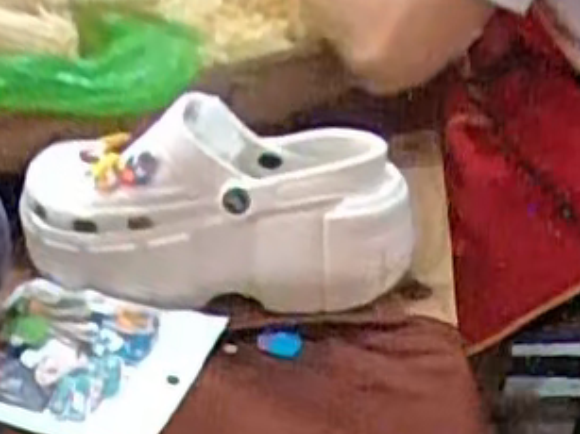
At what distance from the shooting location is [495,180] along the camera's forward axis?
90.0 cm

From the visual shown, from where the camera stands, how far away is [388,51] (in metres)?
0.99

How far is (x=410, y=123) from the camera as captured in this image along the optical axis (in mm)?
936

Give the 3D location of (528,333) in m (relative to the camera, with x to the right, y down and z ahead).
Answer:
(0.222, 0.108, 1.080)

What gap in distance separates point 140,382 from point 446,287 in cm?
19.3

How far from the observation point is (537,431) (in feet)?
4.77

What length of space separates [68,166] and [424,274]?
227 mm

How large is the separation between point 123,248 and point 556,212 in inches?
16.45

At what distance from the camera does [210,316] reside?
667 millimetres

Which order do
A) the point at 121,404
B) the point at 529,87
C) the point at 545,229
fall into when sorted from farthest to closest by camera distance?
the point at 545,229
the point at 529,87
the point at 121,404

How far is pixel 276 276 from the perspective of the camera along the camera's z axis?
664 mm

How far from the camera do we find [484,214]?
0.93m

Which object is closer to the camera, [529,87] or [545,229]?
[529,87]

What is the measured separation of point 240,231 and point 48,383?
13.9 centimetres

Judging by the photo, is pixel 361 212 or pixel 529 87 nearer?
pixel 361 212

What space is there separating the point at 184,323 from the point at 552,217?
404 millimetres

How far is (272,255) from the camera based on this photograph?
2.161ft

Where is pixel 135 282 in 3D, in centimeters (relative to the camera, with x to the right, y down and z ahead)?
(-9.3, 3.9, 68.0)

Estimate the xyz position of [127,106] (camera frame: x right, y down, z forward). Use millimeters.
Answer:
(-112, -76, 785)

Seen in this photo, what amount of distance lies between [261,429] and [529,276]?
475 mm

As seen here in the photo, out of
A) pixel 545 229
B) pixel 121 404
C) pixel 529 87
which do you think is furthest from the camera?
pixel 545 229

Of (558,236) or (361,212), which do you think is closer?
(361,212)

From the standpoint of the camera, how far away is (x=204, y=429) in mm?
588
